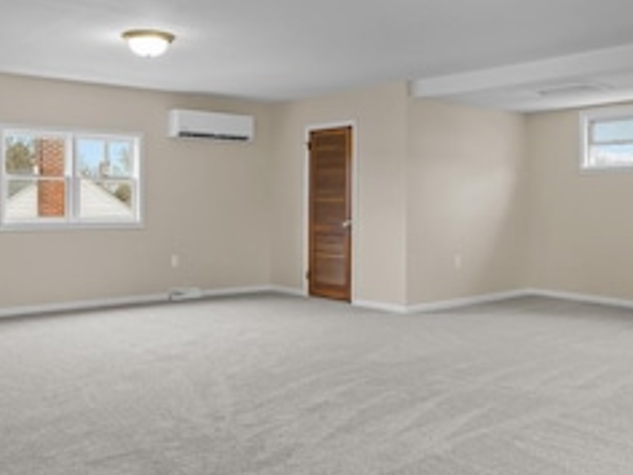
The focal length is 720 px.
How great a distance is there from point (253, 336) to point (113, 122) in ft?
10.2

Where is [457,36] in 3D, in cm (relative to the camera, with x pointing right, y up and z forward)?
(105, 152, 542)

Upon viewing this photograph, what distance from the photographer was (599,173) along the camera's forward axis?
8.38 metres

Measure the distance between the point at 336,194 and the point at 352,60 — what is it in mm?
2242

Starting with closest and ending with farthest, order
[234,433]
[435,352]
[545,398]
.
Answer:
[234,433]
[545,398]
[435,352]

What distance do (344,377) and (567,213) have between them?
4.93m

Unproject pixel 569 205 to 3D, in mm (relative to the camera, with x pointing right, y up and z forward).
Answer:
(2992, 399, 8658)

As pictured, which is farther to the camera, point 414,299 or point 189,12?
point 414,299

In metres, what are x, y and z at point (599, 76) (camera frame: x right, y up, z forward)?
(2.43, 1.40, 6.24)

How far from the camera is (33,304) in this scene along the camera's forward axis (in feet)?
23.8

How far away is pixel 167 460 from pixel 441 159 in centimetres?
533

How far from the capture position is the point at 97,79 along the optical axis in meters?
7.25

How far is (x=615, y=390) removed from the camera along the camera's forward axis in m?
4.56

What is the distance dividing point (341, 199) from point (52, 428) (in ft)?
16.3

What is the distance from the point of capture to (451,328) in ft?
21.8

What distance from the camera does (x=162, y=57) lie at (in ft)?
20.2

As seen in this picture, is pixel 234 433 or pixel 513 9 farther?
pixel 513 9

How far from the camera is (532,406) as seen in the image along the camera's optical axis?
13.7 ft

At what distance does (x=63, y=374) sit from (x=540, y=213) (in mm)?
6203

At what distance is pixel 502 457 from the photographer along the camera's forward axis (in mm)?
3367

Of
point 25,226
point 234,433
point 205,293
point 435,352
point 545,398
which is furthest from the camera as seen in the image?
point 205,293

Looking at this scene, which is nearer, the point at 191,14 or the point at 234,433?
the point at 234,433

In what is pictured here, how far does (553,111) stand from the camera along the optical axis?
872 centimetres
